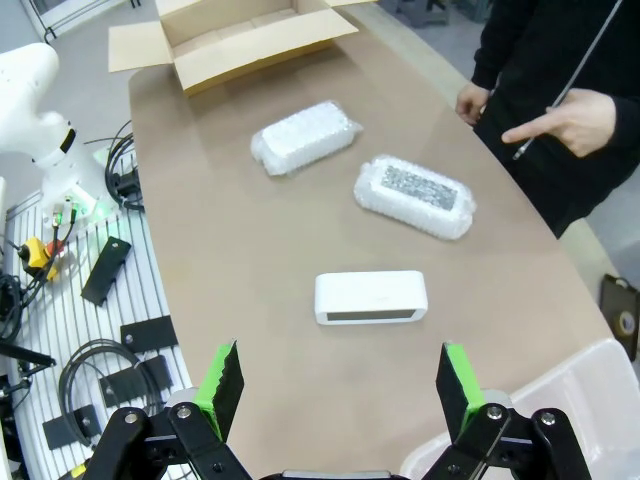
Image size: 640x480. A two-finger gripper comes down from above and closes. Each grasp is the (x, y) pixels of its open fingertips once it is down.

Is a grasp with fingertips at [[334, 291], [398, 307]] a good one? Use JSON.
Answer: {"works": false, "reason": "too_narrow"}

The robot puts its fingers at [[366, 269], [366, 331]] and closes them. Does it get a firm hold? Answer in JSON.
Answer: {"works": true}

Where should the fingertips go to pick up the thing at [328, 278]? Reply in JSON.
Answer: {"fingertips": [[366, 267], [378, 333]]}

